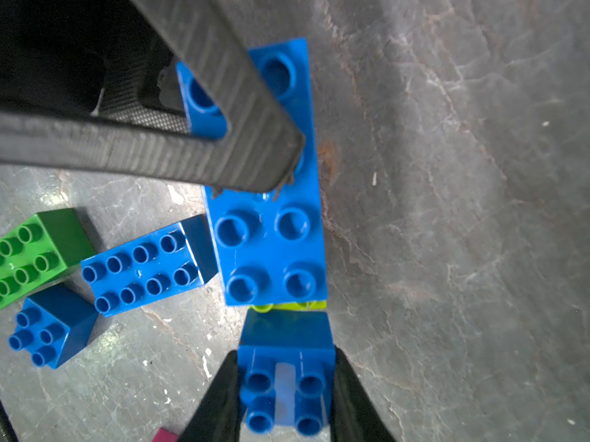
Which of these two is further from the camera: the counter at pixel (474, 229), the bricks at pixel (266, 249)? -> The farther one is the counter.
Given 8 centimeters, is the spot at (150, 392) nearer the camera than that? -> No.
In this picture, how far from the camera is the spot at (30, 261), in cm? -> Estimated at 13.1 centimeters.
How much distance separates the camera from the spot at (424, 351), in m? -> Looks like 0.132 meters.
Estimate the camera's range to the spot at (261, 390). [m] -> 0.078 meters from the camera.
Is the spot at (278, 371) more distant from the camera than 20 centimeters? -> No.
